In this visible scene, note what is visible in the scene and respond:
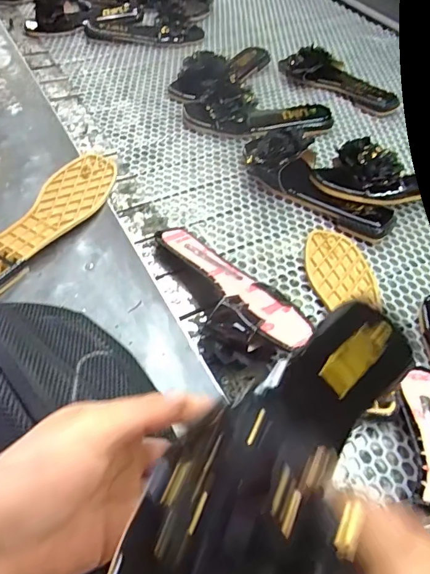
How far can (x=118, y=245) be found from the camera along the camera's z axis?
52.5cm

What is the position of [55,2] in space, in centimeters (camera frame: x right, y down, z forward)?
(-33.7, -59.9, 88.3)

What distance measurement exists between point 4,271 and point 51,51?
0.64 metres

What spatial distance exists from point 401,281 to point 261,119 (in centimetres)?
37.1

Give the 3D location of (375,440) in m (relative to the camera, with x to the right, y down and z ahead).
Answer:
(0.156, 0.148, 0.438)

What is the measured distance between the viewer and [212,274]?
517 millimetres

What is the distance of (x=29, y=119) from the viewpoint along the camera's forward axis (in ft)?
2.21

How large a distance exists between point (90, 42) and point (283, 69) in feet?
1.38

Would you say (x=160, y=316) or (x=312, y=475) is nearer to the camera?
(x=312, y=475)

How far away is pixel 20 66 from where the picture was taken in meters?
0.79

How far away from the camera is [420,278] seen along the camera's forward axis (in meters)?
0.57

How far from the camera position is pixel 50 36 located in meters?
0.92

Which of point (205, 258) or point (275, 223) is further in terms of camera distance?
point (275, 223)

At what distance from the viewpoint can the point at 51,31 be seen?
0.94 m

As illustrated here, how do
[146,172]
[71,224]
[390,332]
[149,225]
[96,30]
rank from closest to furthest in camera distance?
[390,332] < [71,224] < [149,225] < [146,172] < [96,30]

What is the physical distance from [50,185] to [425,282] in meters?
0.51

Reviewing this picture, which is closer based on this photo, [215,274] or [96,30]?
[215,274]

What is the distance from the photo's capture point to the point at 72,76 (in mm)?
833

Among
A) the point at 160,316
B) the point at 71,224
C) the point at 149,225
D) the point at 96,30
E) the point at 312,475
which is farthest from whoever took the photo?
the point at 96,30

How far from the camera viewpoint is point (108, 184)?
0.58 metres

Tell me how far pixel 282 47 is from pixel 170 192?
21.86 inches

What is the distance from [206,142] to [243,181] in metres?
0.11

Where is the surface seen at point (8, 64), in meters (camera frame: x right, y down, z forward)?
(-0.386, -0.415, 0.784)
